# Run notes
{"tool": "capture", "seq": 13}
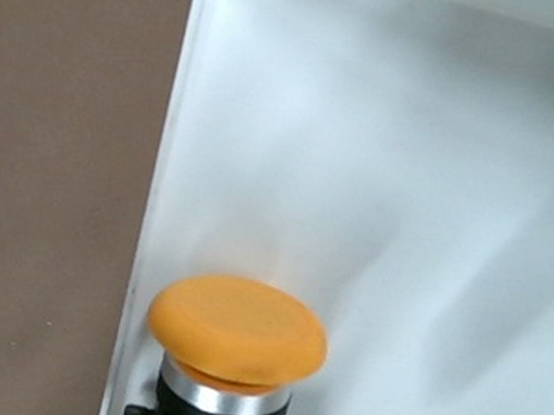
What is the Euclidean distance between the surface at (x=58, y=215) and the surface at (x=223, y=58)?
25 cm
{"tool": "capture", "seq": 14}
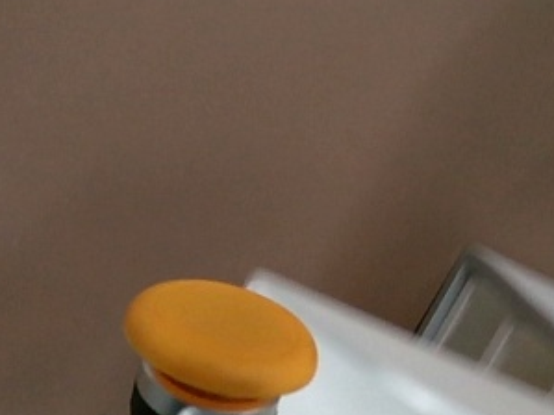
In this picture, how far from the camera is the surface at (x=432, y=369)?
26 cm
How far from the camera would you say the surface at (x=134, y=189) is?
46 cm
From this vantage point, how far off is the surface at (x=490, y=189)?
47 cm
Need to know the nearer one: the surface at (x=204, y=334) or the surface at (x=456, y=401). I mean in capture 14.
the surface at (x=204, y=334)
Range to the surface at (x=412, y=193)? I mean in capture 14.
47 cm
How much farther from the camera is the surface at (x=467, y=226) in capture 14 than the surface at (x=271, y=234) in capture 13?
31 cm
